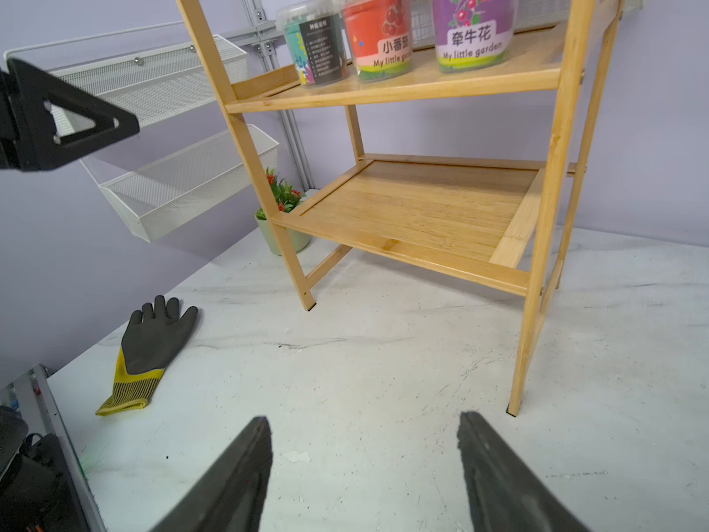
(1) what is distance of the spot at x=438, y=228 to the camera
Reply in plain English.
Solution: Somewhere near 32.4 centimeters.
(2) How far is the spot at x=415, y=498 from me, looking through this camera? Reply in plain English.
Solution: Somewhere near 29.7 centimeters.
(3) Quick one: the spot at x=30, y=338 or the spot at x=695, y=197, which is farther out from the camera? Reply in plain English.
Solution: The spot at x=30, y=338 is farther.
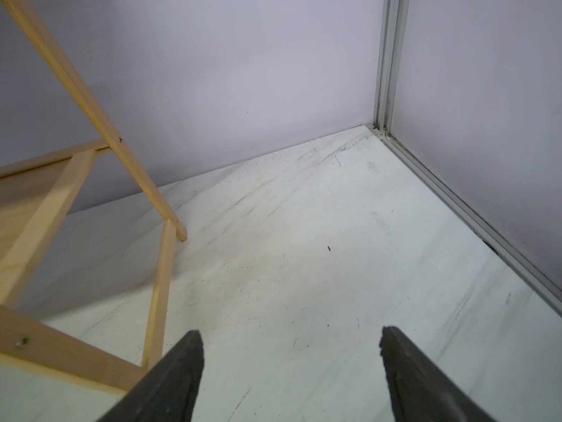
(4) what is distance of the spot at x=535, y=240 to the camera
Reply in plain English.
Solution: Somewhere near 28.4 centimeters.
(5) How far is the spot at x=237, y=199 from me, looking through this camera? Reply in plain English.
Solution: Somewhere near 45.3 centimeters.
(6) Quick one: the spot at x=268, y=93 or the spot at x=150, y=280, which is farther out from the camera? Reply in plain English.
Solution: The spot at x=268, y=93 is farther.
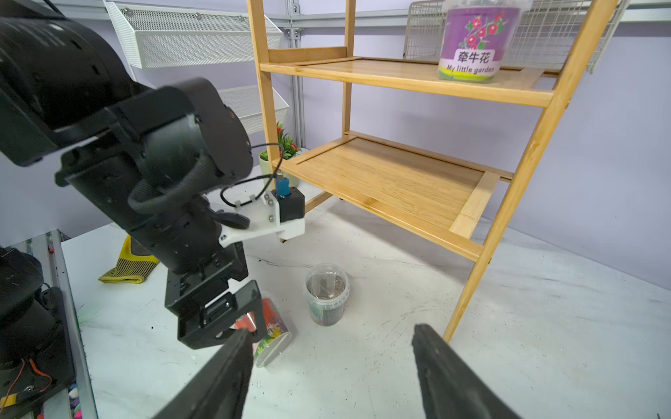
(7) what is distance of the spot at x=307, y=101 to the camera
Reply in plain English.
Solution: Somewhere near 88.8 centimeters.
(8) How far is the spot at x=579, y=354 from me, looking through this camera? Reply in plain English.
Solution: Somewhere near 33.3 centimeters.
(9) Quick one: the spot at x=159, y=225 or the spot at x=245, y=375, which is farther out from the camera? Reply in plain English.
Solution: The spot at x=159, y=225 is farther.
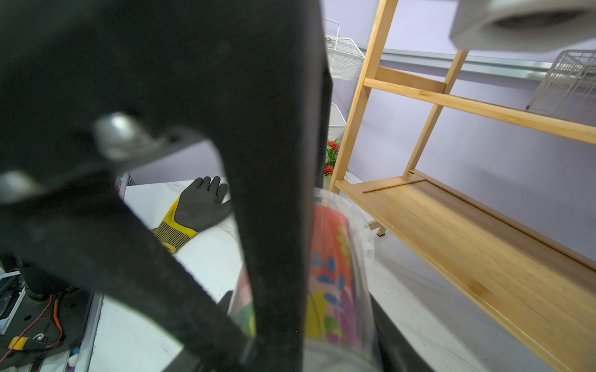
(10) what is distance of the spot at x=489, y=303 to the camera
Reply in plain English.
Solution: Somewhere near 17.7 centimeters.
(11) How far is the spot at x=531, y=345 from me, looking through this camera? Reply in plain English.
Solution: Somewhere near 15.5 centimeters.
(12) Quick one: the spot at x=439, y=195 or the spot at x=386, y=148, which is farther out from the camera? Reply in plain English.
Solution: The spot at x=386, y=148 is farther.
